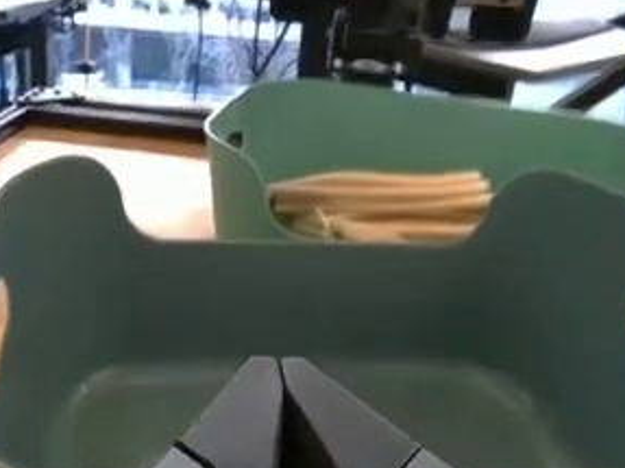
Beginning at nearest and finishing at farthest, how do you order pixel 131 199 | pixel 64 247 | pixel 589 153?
pixel 64 247 < pixel 589 153 < pixel 131 199

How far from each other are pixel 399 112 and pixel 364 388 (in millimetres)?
236

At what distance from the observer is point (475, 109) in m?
0.531

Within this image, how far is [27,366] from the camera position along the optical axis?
0.283 meters

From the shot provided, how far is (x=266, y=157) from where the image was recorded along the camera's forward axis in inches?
20.36

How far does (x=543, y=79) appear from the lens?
99.1 centimetres

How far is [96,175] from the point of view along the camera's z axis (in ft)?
0.989

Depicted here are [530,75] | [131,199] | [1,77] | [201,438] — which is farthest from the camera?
[1,77]

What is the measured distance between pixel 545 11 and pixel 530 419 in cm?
116.4

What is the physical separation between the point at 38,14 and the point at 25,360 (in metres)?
2.104

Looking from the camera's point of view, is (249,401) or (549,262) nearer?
(249,401)

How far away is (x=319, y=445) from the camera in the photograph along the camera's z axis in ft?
0.252

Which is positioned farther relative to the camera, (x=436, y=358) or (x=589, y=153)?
(x=589, y=153)

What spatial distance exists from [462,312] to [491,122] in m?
0.201

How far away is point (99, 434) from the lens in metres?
0.319

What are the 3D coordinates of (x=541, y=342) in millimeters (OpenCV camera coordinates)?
(113, 55, 373)

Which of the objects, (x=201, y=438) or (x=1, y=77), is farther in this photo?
(x=1, y=77)

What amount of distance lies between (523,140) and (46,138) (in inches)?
18.77

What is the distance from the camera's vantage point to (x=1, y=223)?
25.3 centimetres

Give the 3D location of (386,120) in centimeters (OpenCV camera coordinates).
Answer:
(5.2, -8.2, 53.3)

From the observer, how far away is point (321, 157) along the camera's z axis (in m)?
0.538

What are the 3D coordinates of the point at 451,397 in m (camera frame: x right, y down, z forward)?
(0.071, 0.085, 0.378)

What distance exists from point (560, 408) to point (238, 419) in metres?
0.324
